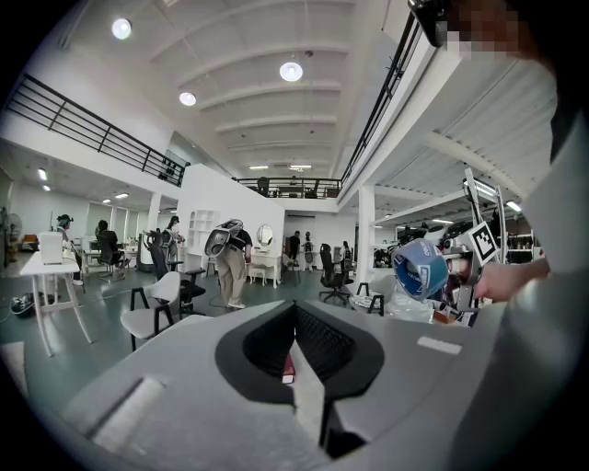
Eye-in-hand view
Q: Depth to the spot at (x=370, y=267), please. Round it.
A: approx. 2.5 metres
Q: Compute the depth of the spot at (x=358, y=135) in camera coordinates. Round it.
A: approx. 4.5 metres
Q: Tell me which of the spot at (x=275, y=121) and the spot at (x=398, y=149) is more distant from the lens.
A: the spot at (x=275, y=121)
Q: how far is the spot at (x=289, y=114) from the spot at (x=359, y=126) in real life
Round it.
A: approx. 2.9 metres
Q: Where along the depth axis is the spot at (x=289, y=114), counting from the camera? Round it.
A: approx. 4.8 metres
